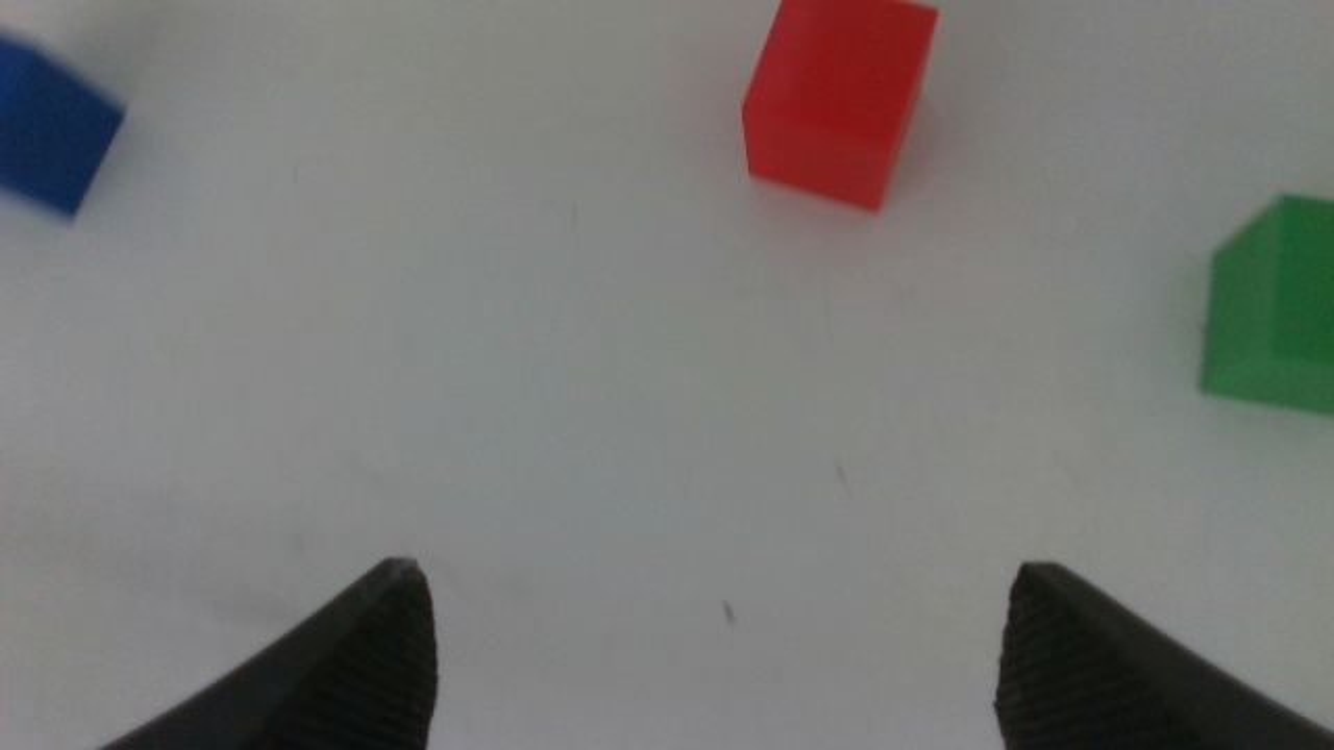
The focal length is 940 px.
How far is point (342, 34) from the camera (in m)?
0.399
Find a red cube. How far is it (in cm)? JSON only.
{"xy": [838, 103], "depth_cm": 30.2}
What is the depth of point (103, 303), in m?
0.386
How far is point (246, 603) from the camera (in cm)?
35.7
